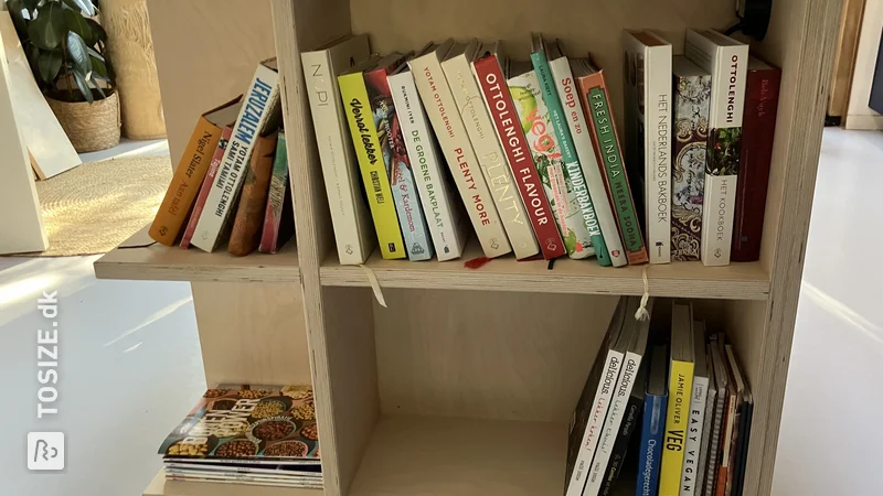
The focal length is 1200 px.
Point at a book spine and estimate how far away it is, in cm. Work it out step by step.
Position in the image: (659, 153)
Opposite edges: (659, 47), (659, 261)
Size in pixels = 261 − 47 = 214 px
True size ≈ 24.6 cm
Depth = focal length × true size / size in pixels = 1200 × 24.6 / 214 = 137.9 cm
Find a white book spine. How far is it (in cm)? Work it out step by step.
Position in the image: (720, 136)
Opposite edges: (720, 34), (720, 263)
Size in pixels = 263 − 34 = 229 px
True size ≈ 26.1 cm
Depth = focal length × true size / size in pixels = 1200 × 26.1 / 229 = 136.8 cm
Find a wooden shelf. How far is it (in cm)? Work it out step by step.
Position in the image: (555, 277)
Opposite edges: (320, 270), (767, 283)
Size in pixels = √((767 − 320)² + (283 − 270)²) = 447 px
True size ≈ 52.6 cm
Depth = focal length × true size / size in pixels = 1200 × 52.6 / 447 = 141.2 cm
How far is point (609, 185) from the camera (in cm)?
139.9
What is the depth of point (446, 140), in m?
1.414
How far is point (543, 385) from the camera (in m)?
1.813
